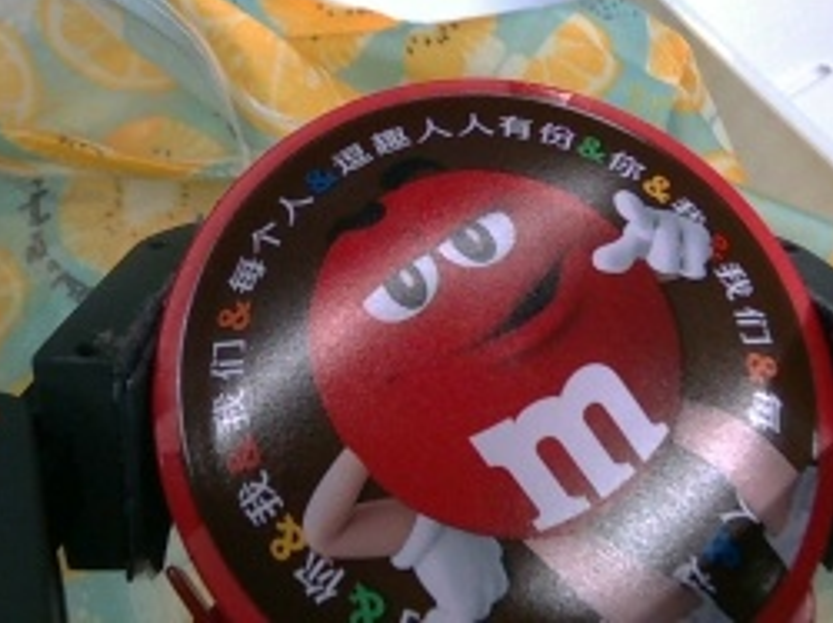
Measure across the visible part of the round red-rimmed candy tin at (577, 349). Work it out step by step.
True span ~ 6.7 cm
Edge pixels: (157, 353), (824, 347)
Span in pixels = sqrt((824 - 157)**2 + (353 - 347)**2) = 667 px
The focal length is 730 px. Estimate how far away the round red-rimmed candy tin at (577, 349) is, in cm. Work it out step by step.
Distance = focal length * true span / span in pixels = 730 * 6.7 / 667 = 7.3 cm
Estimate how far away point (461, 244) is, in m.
0.076
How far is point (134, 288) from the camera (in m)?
0.081
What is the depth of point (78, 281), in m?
0.187
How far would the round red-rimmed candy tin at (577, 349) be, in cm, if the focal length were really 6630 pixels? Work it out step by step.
Distance = focal length * true span / span in pixels = 6630 * 6.7 / 667 = 66.6 cm
